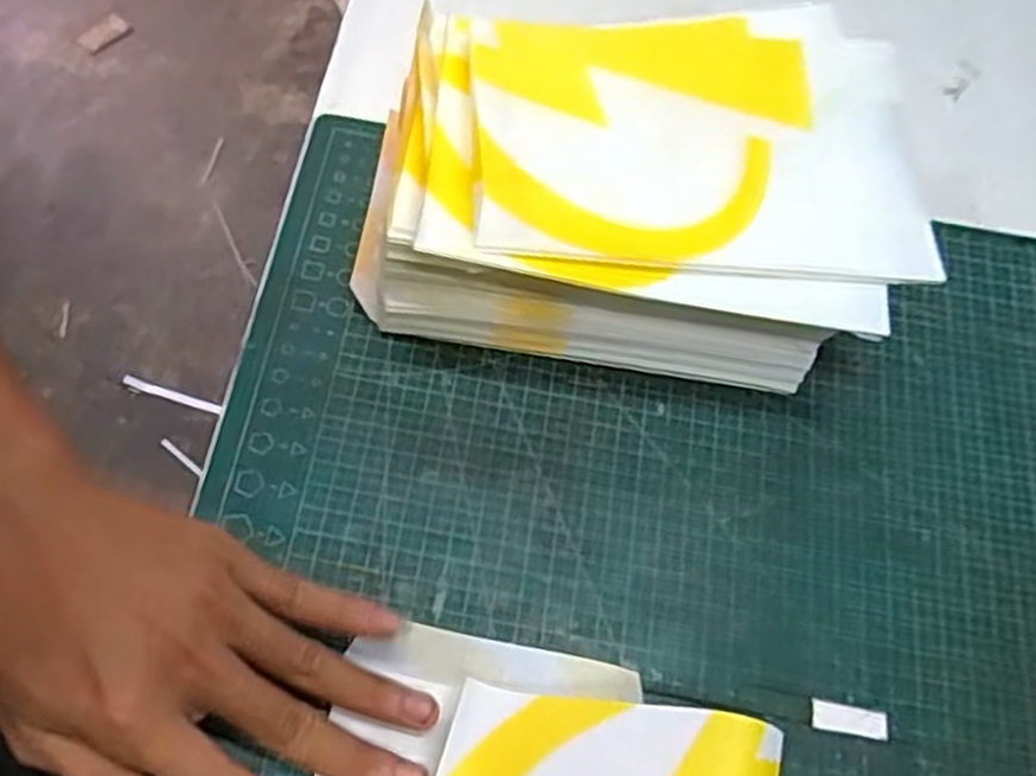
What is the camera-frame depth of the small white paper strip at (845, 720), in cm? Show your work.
Opposite edges: (811, 714), (888, 728)
Actual size parallel to the image plane ≈ 2.9 cm
Apparent size = √((888 - 811)² + (728 - 714)²) = 78 px
Focal length ≈ 890 px
Distance from the camera = focal length · actual size / apparent size = 890 · 2.9 / 78 = 33.1 cm
